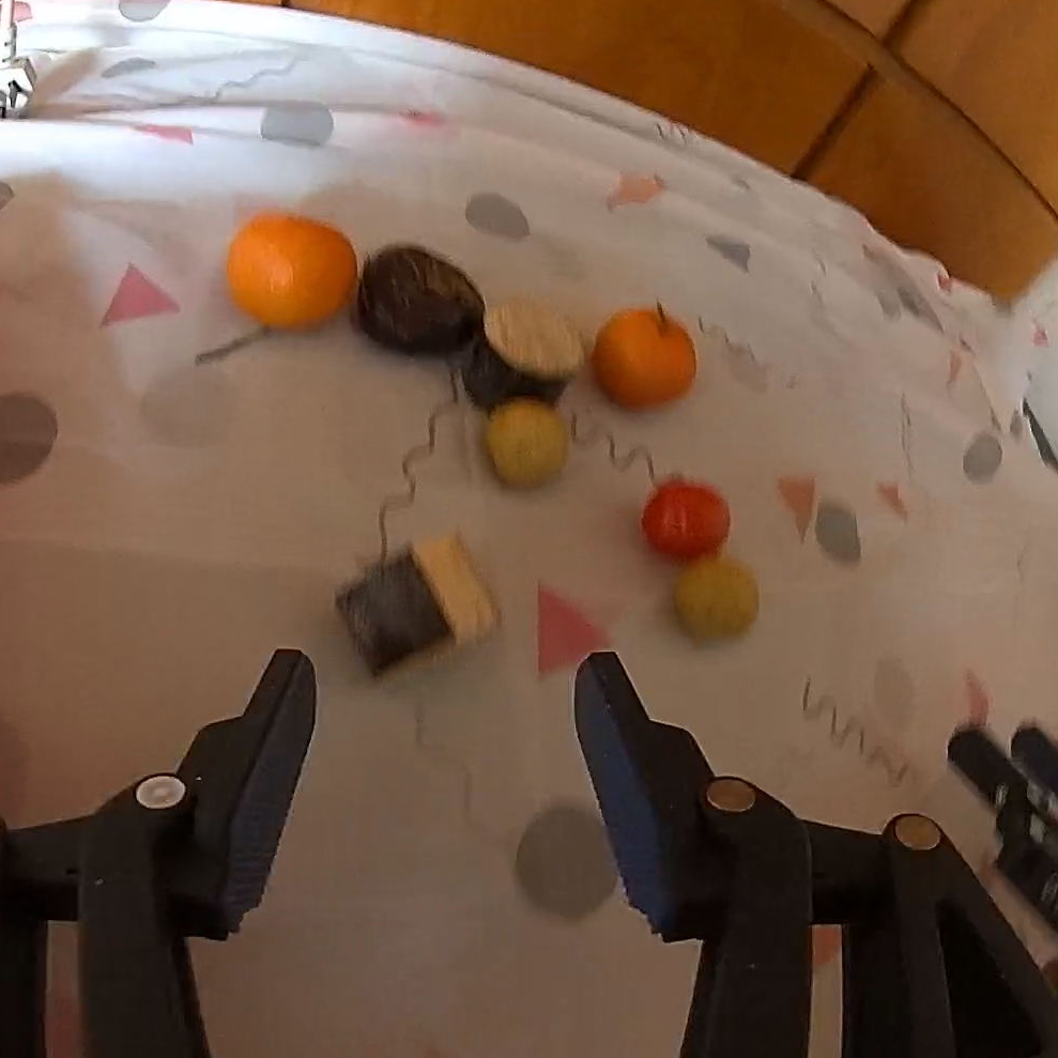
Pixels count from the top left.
**Question:** From the camera's view, which of the two is not the rightmost: the yellow-green ball or the red tomato-like fruit seen at x=685, y=521?
**Answer:** the yellow-green ball

**Question:** Between the claim that the red tomato-like fruit seen at x=685, y=521 is further left than the yellow-green ball and the claim that the yellow-green ball is further left than the red tomato-like fruit seen at x=685, y=521, which is mistaken, the first claim or the second claim?
**Answer:** the first claim

